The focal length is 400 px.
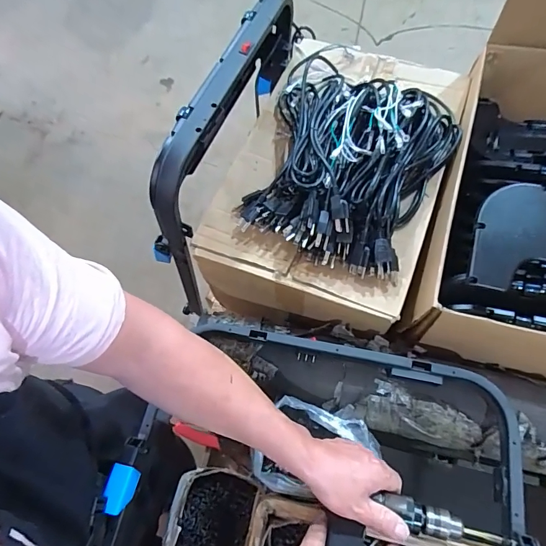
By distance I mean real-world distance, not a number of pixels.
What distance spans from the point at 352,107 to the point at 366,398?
47.0 centimetres

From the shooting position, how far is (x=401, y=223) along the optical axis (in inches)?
25.62

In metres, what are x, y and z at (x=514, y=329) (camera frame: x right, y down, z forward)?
(0.319, 0.074, 0.533)

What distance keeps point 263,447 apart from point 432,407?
9.89 inches

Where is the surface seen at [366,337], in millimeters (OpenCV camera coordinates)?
(147, 101, 638)

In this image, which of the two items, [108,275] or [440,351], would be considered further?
[440,351]

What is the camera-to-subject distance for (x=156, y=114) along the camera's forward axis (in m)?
2.196

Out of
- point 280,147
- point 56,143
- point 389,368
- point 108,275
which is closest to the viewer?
point 108,275

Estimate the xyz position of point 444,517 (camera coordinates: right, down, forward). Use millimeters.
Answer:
(210, 299, 495)

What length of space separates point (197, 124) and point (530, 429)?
2.043ft

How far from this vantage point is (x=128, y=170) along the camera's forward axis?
2.114 meters

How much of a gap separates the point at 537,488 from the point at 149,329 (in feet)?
2.441

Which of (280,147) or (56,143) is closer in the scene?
(280,147)

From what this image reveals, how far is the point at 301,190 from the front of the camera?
2.114ft

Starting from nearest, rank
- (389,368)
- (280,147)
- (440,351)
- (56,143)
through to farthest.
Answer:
(389,368) < (440,351) < (280,147) < (56,143)

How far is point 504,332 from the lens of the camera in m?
0.540

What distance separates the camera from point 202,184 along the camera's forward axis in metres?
1.879

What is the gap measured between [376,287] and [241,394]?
269 mm

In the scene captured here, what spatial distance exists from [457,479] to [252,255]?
0.576m

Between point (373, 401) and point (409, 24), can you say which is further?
point (409, 24)

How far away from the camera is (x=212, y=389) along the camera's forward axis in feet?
1.480

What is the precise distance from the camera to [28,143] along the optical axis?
214.4cm

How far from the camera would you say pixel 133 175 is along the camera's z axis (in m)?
2.114
